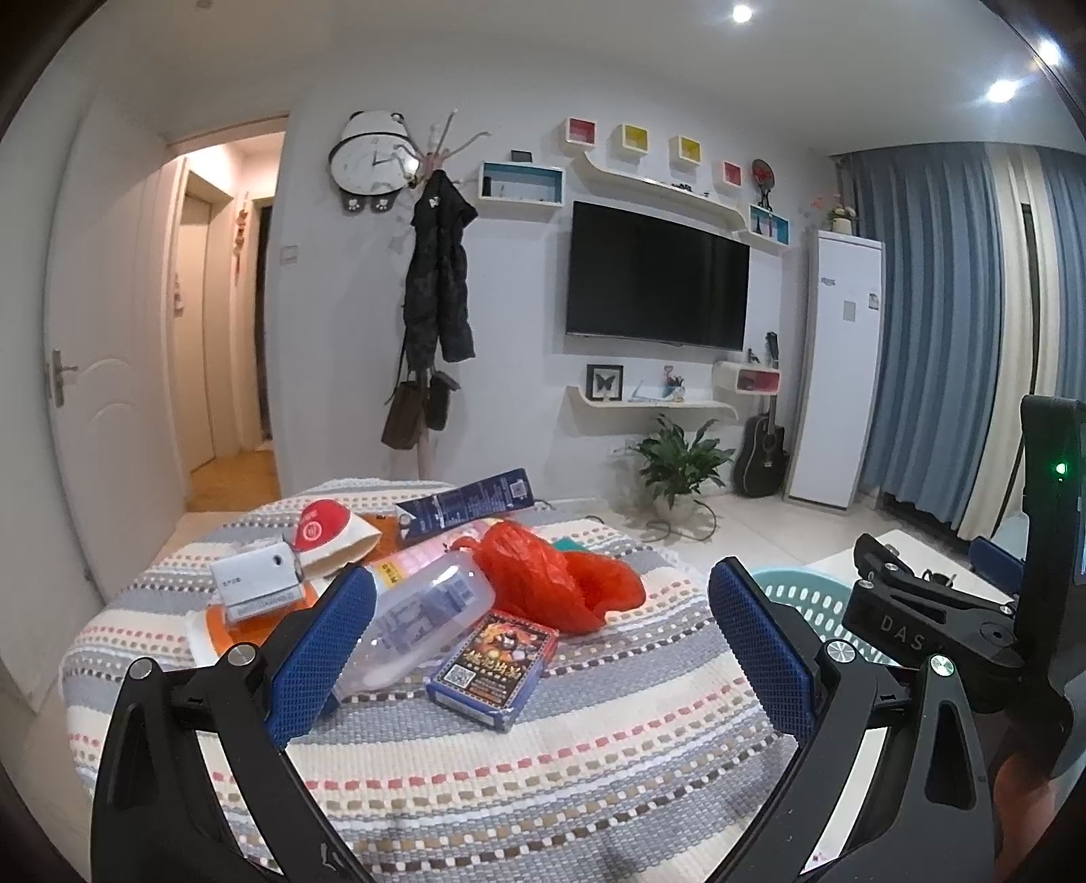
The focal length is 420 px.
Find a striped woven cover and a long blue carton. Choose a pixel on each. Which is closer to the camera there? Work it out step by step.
Striped woven cover: pixel (476, 760), depth ~ 19.4 cm
Long blue carton: pixel (467, 502), depth ~ 38.9 cm
Compare the depths: 19.4 < 38.9
Closer: striped woven cover
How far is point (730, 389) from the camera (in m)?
2.14
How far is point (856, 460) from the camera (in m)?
2.07
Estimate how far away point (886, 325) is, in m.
1.95
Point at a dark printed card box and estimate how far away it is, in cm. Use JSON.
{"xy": [499, 670], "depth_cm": 24.8}
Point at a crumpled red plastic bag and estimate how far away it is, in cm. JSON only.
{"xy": [556, 578], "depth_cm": 29.7}
